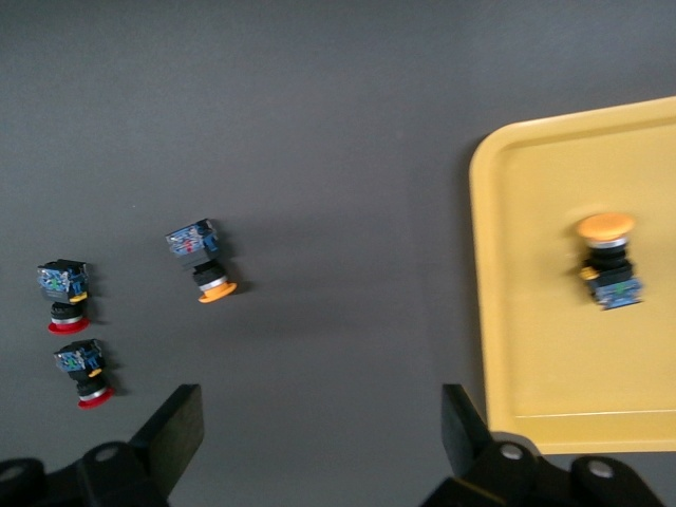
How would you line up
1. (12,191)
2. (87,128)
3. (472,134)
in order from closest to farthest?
(472,134) < (87,128) < (12,191)

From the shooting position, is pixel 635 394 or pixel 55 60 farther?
pixel 635 394

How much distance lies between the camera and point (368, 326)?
1.406 ft

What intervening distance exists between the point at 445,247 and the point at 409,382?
159 millimetres

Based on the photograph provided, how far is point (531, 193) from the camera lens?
1.169 feet

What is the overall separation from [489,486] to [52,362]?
1.923 ft

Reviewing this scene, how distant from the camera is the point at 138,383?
1.644 ft

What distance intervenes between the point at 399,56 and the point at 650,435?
17.22 inches

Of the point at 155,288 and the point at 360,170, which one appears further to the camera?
the point at 155,288

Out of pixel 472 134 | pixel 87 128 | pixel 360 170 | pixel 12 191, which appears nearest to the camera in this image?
pixel 472 134

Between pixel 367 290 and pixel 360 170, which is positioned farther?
pixel 367 290

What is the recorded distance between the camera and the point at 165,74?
1.217ft

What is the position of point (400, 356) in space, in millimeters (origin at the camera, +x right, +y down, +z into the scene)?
(64, 108, 435)

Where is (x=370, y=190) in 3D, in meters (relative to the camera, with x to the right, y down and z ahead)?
(0.027, -0.060, 0.380)

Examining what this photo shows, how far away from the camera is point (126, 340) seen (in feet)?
1.580

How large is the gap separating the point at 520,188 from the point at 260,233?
0.809 feet

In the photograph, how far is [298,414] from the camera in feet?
1.580

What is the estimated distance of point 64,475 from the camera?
4.10 inches

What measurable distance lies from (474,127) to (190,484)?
1.850 ft

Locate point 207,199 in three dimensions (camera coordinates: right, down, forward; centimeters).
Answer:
(-13.3, -5.6, 40.7)

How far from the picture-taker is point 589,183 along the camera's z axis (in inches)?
13.68

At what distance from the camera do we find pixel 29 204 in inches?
17.23

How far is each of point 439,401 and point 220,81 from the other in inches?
15.48
